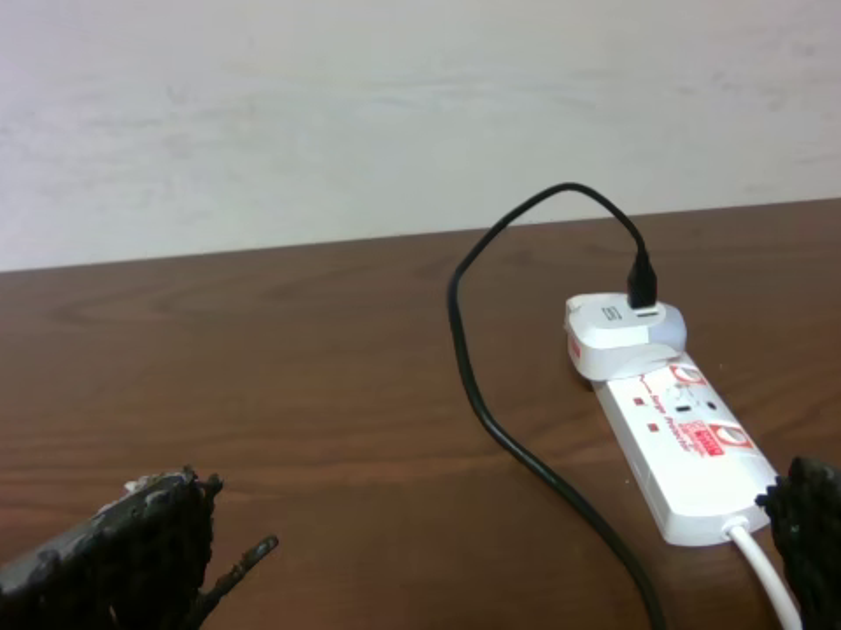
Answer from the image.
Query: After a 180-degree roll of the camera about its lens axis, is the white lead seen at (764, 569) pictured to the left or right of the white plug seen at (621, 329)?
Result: Left.
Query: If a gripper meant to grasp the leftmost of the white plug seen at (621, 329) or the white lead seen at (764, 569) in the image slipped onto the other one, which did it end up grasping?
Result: The white lead.
